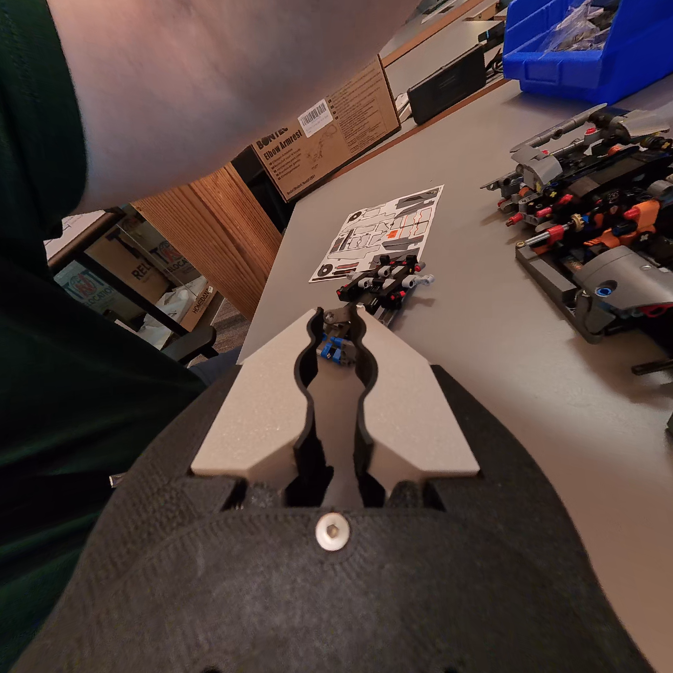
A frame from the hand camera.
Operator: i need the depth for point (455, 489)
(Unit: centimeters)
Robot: 6.0 cm
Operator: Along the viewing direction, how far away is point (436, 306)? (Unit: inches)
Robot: 9.7 in
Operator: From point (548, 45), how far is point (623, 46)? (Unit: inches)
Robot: 5.2 in
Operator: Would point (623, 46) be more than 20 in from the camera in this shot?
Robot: No
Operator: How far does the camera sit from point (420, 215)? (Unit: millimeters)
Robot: 351 mm
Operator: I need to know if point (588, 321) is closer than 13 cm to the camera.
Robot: No
